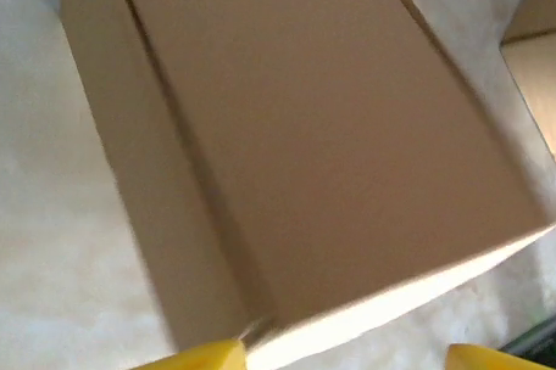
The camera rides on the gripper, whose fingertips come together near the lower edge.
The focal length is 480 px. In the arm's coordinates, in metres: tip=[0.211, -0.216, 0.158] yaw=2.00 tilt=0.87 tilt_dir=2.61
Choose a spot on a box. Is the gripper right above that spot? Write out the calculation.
Box: pixel (300, 127)
Spot straight below the gripper: (272, 338)
Gap right in the image: about 0.025 m
Gap up in the image: about 0.053 m
Image right, in the arm's axes = (cos(yaw), sin(yaw)) = (cos(2.00), sin(2.00)) = (-0.416, 0.909)
Image up, in the arm's axes = (-sin(yaw), cos(yaw)) = (-0.909, -0.416)
Move = gap right * image right + gap up * image up = 0.025 * (-0.416, 0.909) + 0.053 * (-0.909, -0.416) = (-0.059, 0.001) m
Target = tip + move = (0.211, -0.216) + (-0.059, 0.001) = (0.152, -0.215) m
Length of the move = sqrt((-0.059)^2 + 0.001^2) = 0.059 m
Lined up (within 0.02 m)? 0.059 >= 0.02, so no
